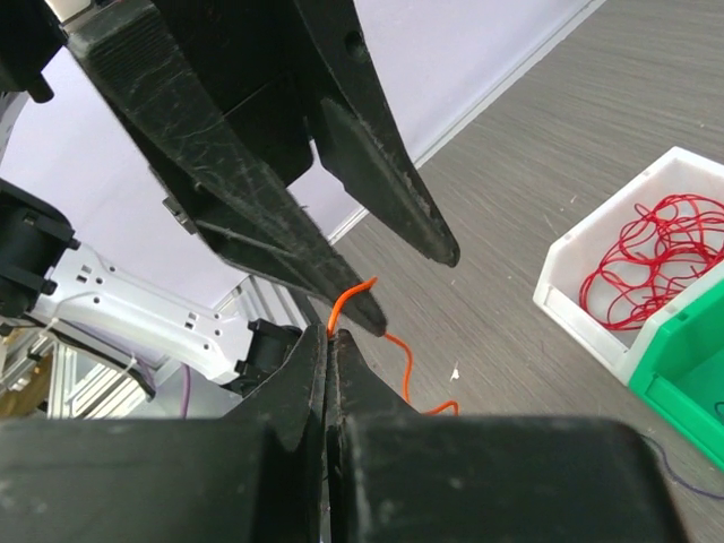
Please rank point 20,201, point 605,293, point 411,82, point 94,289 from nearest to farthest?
point 20,201
point 94,289
point 605,293
point 411,82

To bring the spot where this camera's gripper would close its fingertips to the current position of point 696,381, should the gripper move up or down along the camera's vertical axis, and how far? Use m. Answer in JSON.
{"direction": "down", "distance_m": 0.070}

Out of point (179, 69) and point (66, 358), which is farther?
point (66, 358)

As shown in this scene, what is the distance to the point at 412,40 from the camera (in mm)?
750

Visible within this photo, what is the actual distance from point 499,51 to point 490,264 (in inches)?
17.07

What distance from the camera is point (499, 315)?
54.5 centimetres

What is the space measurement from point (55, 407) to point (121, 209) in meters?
0.553

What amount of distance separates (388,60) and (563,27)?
281 mm

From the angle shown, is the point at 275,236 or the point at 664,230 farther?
the point at 664,230

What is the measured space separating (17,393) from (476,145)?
1208 millimetres

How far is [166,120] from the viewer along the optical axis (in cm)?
12.9

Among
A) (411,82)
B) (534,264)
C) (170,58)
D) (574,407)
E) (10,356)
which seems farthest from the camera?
(10,356)

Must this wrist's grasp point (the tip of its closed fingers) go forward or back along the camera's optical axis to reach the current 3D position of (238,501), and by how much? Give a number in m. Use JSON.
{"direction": "back", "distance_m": 0.116}

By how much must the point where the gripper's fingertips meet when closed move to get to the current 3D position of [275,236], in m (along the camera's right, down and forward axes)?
(-0.016, -0.031, 0.002)

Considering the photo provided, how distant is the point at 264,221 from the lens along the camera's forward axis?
148 millimetres

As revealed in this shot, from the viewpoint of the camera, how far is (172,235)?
2.460 ft

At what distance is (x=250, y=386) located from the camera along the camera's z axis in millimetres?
496

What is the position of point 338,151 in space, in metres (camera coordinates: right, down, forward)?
(-0.009, -0.045, 0.182)

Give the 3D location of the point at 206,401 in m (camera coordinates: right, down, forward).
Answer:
(-0.237, 0.197, 0.729)

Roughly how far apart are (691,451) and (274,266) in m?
0.379

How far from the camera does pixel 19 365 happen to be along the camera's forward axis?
1.136 meters

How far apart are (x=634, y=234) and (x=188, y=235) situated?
1.984 ft

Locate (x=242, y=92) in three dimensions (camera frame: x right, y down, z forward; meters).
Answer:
(-0.040, -0.061, 0.163)

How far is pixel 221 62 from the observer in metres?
0.152

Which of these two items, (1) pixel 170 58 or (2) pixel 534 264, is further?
(2) pixel 534 264

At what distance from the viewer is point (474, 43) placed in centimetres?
79.7

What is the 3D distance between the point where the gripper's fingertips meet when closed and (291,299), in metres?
0.612
